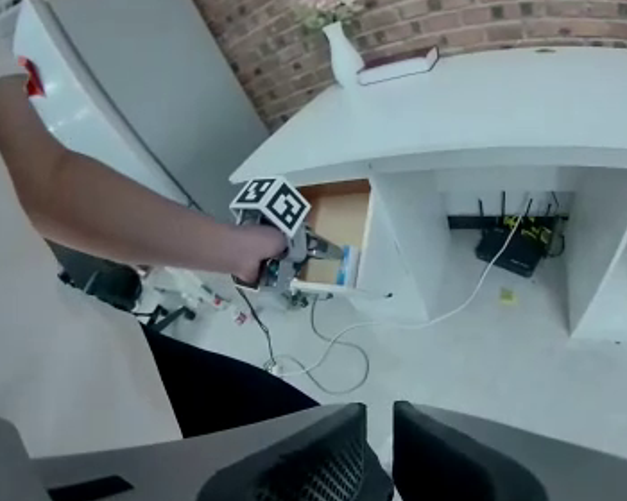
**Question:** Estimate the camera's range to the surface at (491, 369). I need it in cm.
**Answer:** Around 76.7 centimeters.

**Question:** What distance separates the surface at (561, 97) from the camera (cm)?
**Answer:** Around 34.5 centimeters.

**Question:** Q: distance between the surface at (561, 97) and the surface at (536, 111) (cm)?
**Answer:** Around 9.2 centimeters.

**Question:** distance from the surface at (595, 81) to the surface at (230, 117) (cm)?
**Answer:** Around 124.8 centimeters.

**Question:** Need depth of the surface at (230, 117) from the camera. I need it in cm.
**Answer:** Around 112.1 centimeters.

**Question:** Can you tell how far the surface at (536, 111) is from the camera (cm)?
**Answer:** Around 34.9 centimeters.

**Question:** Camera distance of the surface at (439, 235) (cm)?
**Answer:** Around 105.3 centimeters.

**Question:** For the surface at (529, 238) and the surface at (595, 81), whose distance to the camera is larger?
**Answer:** The surface at (529, 238).

